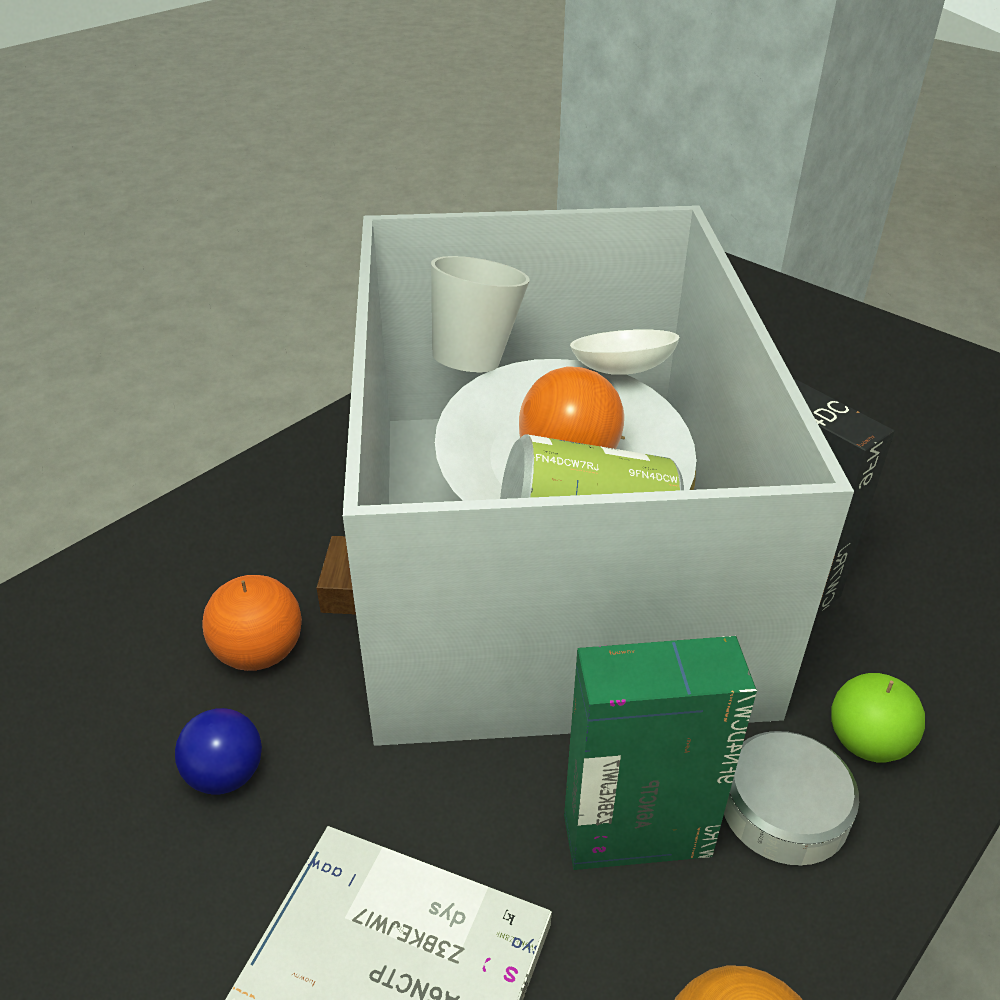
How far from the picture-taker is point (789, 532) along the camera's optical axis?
1.971 feet

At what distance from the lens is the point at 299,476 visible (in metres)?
0.940

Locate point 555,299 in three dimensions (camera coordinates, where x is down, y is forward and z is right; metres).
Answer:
(-0.188, 0.927, 0.052)

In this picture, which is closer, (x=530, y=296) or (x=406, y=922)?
(x=406, y=922)

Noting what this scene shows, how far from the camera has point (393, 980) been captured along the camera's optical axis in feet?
1.855

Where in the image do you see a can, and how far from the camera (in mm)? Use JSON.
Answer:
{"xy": [791, 799], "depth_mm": 636}

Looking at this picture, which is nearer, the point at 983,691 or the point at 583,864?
the point at 583,864

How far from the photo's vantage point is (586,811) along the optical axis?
1.941ft

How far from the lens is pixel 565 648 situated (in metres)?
0.655

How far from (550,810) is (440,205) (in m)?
2.722

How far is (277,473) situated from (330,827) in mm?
400

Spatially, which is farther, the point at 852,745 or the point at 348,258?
the point at 348,258

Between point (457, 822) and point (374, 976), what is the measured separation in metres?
0.119

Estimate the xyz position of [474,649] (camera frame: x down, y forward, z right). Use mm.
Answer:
(98, 649, -17)

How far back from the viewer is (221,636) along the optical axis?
2.363ft

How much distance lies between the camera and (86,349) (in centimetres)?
247.6

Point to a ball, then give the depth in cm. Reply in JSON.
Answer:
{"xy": [218, 751], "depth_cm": 64.4}

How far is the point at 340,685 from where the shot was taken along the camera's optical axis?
0.750 m

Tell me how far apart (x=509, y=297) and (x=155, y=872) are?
0.482 metres
